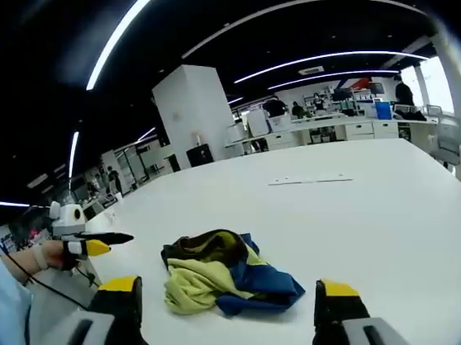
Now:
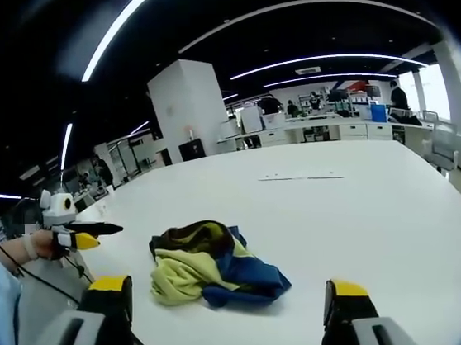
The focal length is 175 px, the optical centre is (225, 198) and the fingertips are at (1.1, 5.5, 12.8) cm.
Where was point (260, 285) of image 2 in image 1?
[274, 294]
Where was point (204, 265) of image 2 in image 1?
[218, 274]
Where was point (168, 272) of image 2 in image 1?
[182, 282]
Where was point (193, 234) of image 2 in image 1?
[206, 243]
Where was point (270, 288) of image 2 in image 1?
[284, 296]
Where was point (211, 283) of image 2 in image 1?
[225, 292]
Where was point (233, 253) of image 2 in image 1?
[246, 262]
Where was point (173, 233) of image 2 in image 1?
[185, 242]
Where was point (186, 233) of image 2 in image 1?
[198, 242]
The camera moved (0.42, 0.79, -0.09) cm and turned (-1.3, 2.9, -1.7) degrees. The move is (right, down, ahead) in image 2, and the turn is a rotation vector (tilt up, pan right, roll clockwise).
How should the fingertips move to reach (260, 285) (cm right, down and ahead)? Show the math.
Match in image 1: (274, 294)
Lens distortion: too large to triangulate
Estimated depth ≈ 20.0 cm
Right of the camera ≈ 4.5 cm
Down from the camera ≈ 11.1 cm
Offset = (right, down, depth) - fingertips = (4.5, 11.1, 20.0) - (1.1, 5.5, 12.8) = (3.4, 5.6, 7.2) cm
Is that point where the fingertips would close? no
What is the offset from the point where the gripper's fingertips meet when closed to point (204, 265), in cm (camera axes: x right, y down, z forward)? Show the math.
Match in image 1: (218, 274)
Lens distortion: small
With the camera's turn undone = (218, 274) rotated by (1.3, -2.9, 1.7) degrees = (207, 269)
Disparity in y = 269 - 265 = 4 px, too small to triangulate
Estimated depth ≈ 24.1 cm
Right of the camera ≈ -3.1 cm
Down from the camera ≈ 9.7 cm
Offset = (right, down, depth) - fingertips = (-3.1, 9.7, 24.1) - (1.1, 5.5, 12.8) = (-4.2, 4.2, 11.3) cm
Is that point where the fingertips would close? no
